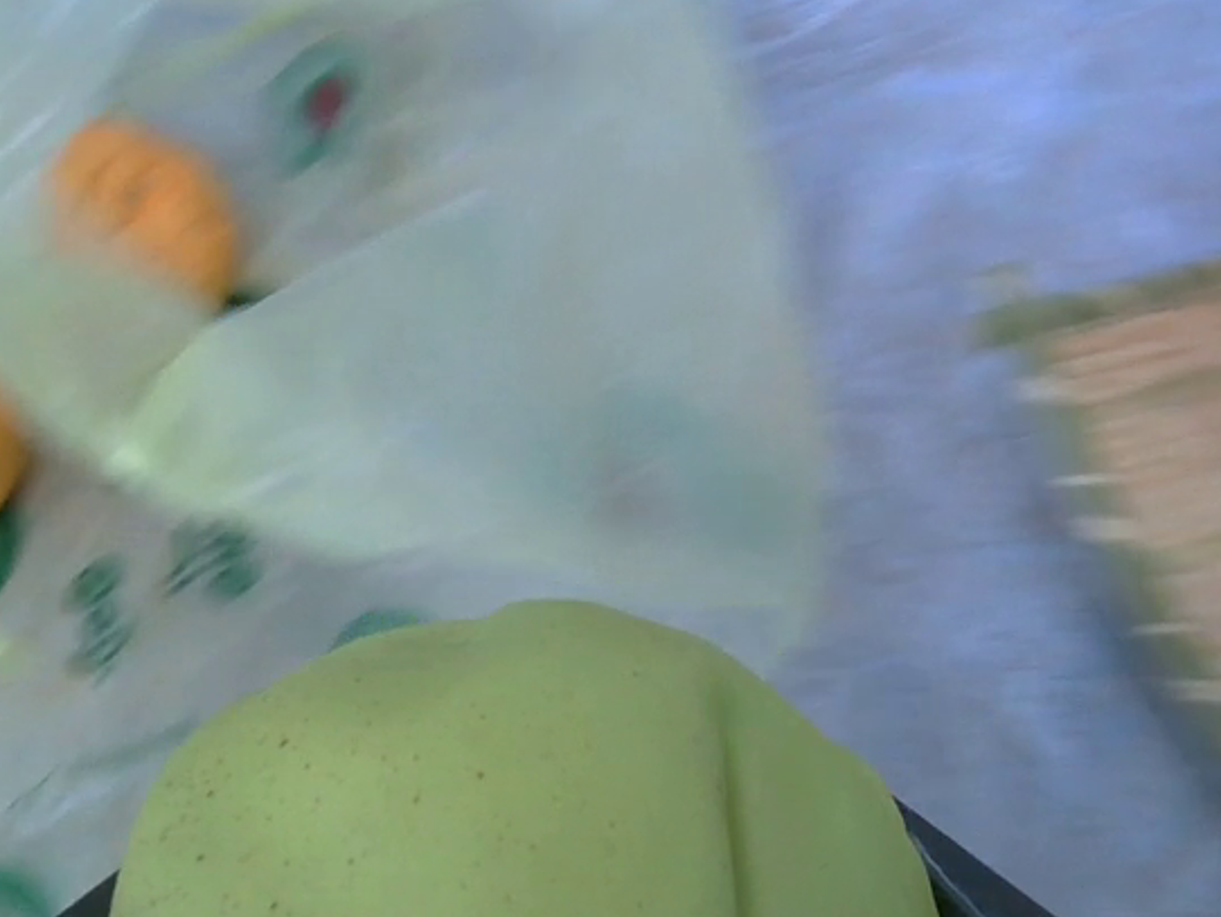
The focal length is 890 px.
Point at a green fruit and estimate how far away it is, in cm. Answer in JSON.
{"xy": [526, 870], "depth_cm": 6.1}
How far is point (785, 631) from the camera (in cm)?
20.1
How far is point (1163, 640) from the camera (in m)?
0.172
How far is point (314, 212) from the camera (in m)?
0.309
